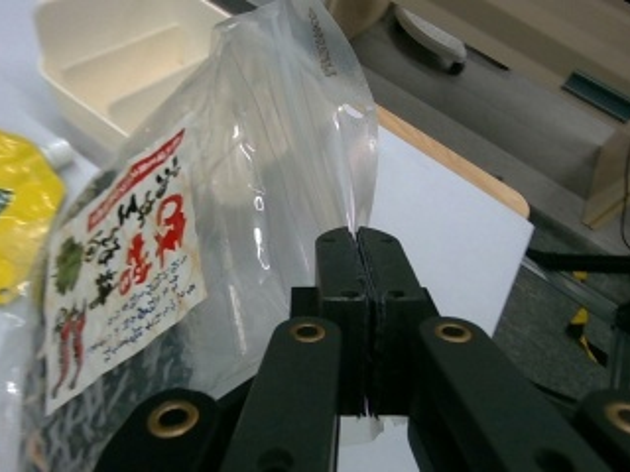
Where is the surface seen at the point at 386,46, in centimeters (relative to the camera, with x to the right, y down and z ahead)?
(31.4, -83.3, 186.8)

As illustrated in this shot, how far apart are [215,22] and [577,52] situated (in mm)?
1223

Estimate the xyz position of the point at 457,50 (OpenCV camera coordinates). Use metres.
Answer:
(0.601, -0.784, 1.792)

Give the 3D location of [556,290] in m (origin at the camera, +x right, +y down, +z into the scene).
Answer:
(0.721, 0.162, 1.272)

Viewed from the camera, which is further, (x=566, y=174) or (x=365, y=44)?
(x=365, y=44)

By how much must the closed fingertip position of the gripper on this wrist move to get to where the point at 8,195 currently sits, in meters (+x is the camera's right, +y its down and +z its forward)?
(-0.237, -0.037, 0.205)

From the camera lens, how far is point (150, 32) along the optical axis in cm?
41.6

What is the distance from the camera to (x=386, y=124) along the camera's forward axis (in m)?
0.528

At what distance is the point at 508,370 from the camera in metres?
0.061

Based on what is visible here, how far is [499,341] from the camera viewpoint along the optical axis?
1.118 m

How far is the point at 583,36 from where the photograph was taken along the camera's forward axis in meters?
1.182

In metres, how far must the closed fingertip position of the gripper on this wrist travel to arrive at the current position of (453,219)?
0.349

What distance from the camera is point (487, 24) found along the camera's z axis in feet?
4.232

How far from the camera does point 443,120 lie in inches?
64.60

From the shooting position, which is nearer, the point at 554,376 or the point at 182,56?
the point at 182,56

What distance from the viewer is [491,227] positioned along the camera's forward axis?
0.442m

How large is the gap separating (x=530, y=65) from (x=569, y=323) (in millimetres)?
777

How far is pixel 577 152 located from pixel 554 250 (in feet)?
2.053

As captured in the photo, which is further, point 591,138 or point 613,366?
point 591,138

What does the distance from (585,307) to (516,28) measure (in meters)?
0.850

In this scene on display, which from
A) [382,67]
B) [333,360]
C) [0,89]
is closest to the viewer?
[333,360]

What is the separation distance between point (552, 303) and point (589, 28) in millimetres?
775

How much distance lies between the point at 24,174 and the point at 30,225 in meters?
0.049

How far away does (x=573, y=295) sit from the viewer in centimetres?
126.0

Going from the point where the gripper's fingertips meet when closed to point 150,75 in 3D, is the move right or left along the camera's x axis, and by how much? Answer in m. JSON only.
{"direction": "left", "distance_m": 0.168}

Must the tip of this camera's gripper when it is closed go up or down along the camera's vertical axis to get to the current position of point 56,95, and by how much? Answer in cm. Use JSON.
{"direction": "up", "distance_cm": 12.2}

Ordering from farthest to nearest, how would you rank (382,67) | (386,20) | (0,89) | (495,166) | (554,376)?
(386,20), (382,67), (495,166), (554,376), (0,89)
